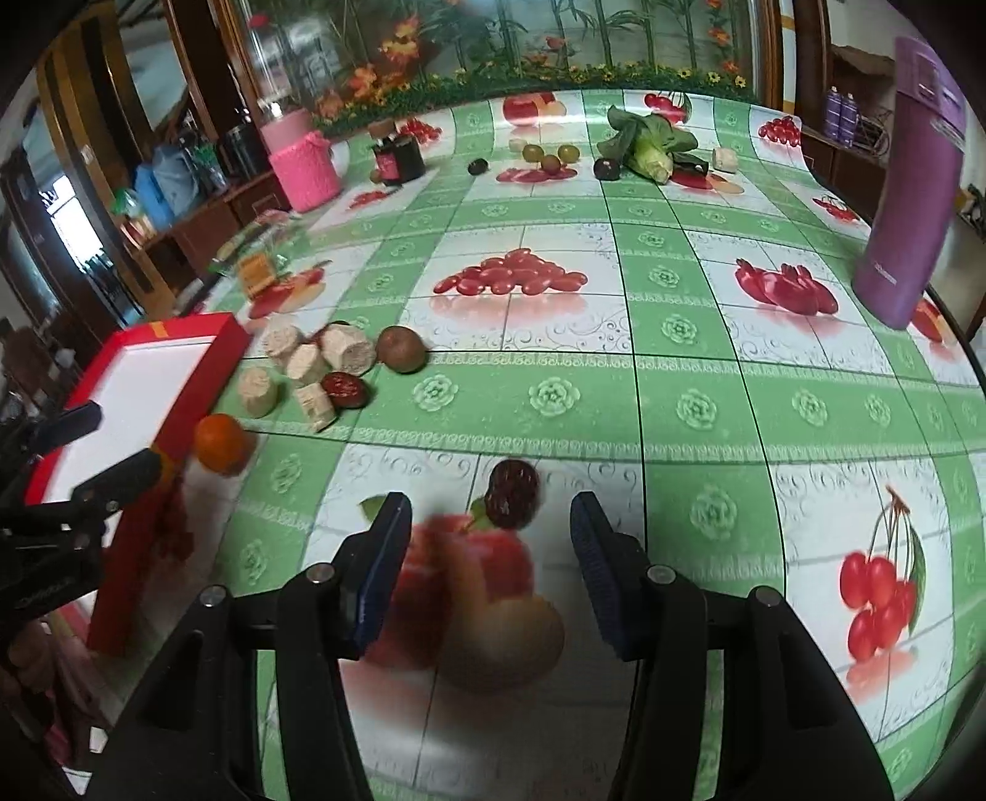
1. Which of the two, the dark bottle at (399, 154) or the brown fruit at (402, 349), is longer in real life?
dark bottle
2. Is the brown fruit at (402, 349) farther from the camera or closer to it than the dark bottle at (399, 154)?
closer
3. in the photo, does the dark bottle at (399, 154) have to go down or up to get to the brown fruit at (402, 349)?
down
